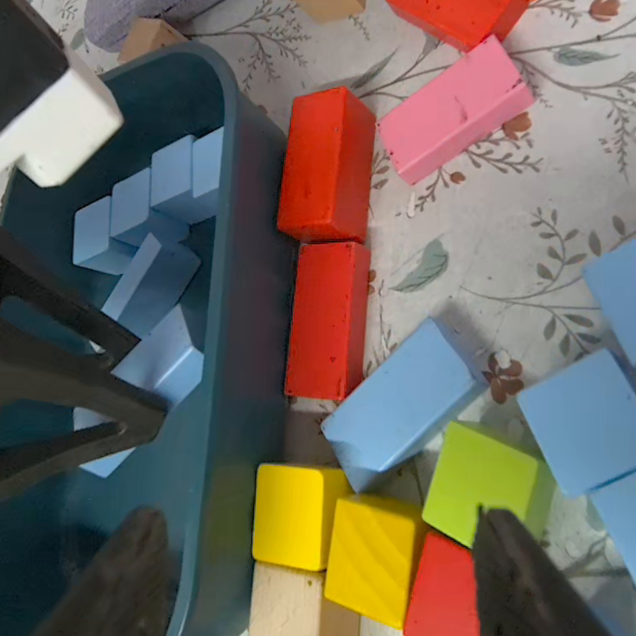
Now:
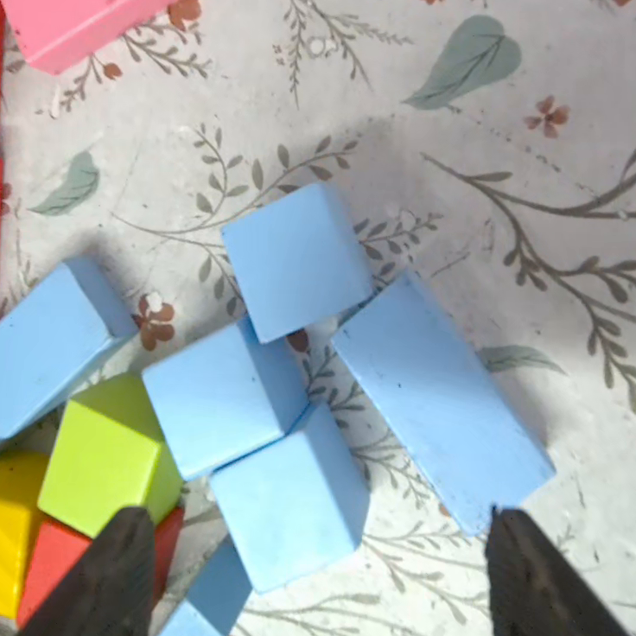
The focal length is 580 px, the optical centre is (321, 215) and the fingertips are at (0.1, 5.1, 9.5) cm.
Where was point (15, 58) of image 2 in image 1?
[380, 178]
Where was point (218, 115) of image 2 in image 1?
[552, 199]
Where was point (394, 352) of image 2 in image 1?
out of view
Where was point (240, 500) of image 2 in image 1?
[627, 519]
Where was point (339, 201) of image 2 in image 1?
out of view
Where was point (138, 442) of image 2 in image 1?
[519, 458]
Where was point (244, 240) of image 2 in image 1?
[604, 274]
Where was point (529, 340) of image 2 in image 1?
out of view
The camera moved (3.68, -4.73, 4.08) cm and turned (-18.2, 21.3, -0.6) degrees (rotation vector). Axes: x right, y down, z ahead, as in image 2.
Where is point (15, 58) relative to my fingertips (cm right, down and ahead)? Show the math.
Same point in image 1: (380, 178)
Lens distortion: small
Without the rotation = (380, 178) rotated by (18.2, -21.3, 0.6) degrees = (156, -25)
Parallax in x = 156 − 15 = 141 px
Pixels from centre = 156 − 321 = -165 px
Depth = (focal length × move right − pixels from centre × move ahead) ÷ parallax = (580 × 3.68 − (-165) × 4.08) ÷ 141 = (2134.4 − (-673.2)) ÷ 141 = 2807.6 ÷ 141 = 19.9 cm
Right of the camera ≈ -10.5 cm
Down from the camera ≈ -5.0 cm
Offset = (right, down, depth) − fingertips = (-10.5, -5.0, 19.9) − (0.1, 5.1, 9.5) = (-10.6, -10.1, 10.4) cm
Between the fingers? no
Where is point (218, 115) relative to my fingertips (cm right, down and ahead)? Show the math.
Same point in image 1: (552, 199)
Lens distortion: small
Without the rotation = (552, 199) rotated by (18.2, -21.3, 0.6) degrees = (331, 14)
Parallax in x = 331 − 218 = 113 px
Pixels from centre = 331 − 321 = 10 px
Depth = (focal length × move right − pixels from centre × move ahead) ÷ parallax = (580 × 3.68 − 10 × 4.08) ÷ 113 = (2134.4 − 40.8) ÷ 113 = 2093.6 ÷ 113 = 18.5 cm
Right of the camera ≈ -3.3 cm
Down from the camera ≈ -3.0 cm
Offset = (right, down, depth) − fingertips = (-3.3, -3.0, 18.5) − (0.1, 5.1, 9.5) = (-3.4, -8.1, 9.0) cm
Between the fingers? no
